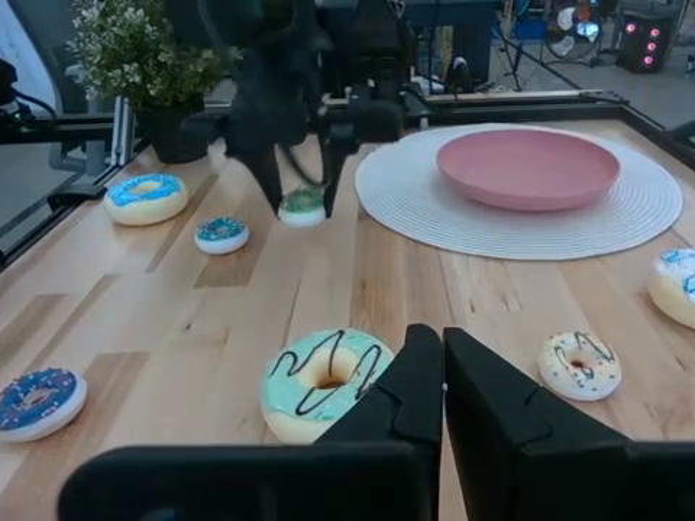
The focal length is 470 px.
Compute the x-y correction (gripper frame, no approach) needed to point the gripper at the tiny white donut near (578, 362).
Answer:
right: 0.102 metres, down: 0.103 metres
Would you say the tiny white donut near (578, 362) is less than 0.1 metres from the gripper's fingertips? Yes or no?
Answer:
no
